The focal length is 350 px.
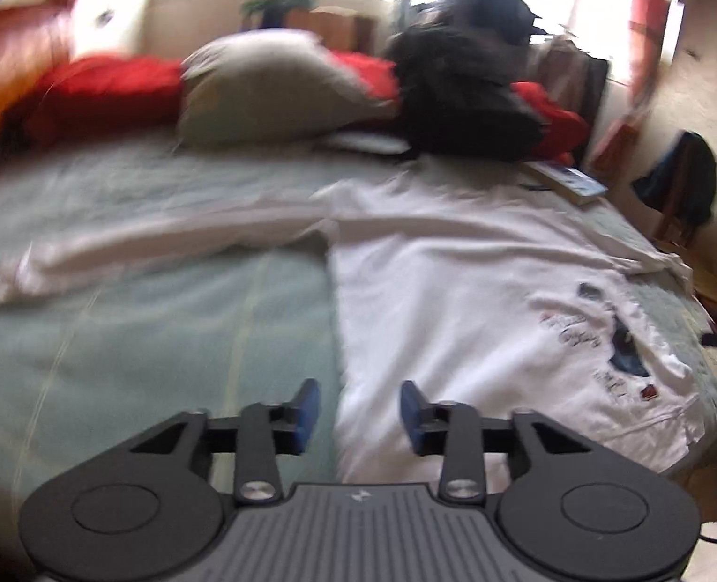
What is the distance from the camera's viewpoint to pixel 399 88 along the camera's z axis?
68.0cm

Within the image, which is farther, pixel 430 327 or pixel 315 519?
pixel 430 327

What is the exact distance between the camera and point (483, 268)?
35.1 cm

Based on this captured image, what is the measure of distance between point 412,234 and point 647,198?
1303 mm

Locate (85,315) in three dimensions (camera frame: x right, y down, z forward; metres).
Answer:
(-0.218, 0.017, 0.215)

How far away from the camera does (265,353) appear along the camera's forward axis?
0.229 metres

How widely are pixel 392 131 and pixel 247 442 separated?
71.4 cm

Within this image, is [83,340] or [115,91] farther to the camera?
[115,91]

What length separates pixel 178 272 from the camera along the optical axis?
27.1 centimetres

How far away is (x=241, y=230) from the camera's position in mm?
329

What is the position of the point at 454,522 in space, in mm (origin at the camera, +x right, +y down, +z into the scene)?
(16, 40, 49)

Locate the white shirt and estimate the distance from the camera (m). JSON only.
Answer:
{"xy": [458, 290], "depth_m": 0.316}

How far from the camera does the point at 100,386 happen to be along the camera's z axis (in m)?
0.179

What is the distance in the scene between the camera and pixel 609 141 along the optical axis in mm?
1642

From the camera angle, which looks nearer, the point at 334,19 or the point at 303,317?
the point at 303,317

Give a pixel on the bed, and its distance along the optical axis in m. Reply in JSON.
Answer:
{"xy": [153, 346], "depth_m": 0.213}

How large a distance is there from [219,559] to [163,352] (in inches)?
8.11

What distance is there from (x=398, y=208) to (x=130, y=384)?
33.5 cm

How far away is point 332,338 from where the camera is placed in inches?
9.79
